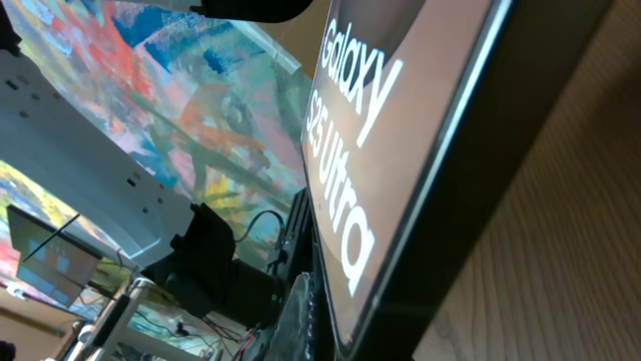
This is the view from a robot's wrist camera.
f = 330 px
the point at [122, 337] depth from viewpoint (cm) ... 126
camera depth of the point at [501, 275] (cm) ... 22
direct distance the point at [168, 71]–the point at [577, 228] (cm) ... 96
